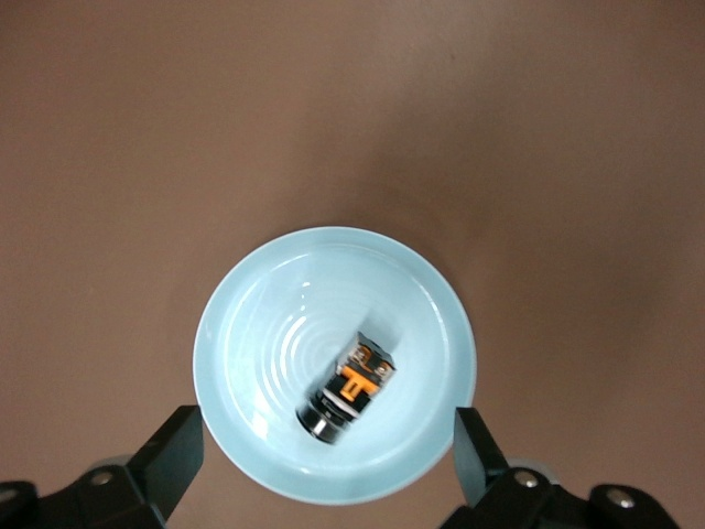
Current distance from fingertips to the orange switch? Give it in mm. 100 millimeters
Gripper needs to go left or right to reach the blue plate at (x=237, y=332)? left
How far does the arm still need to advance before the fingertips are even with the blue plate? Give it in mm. 125 millimeters
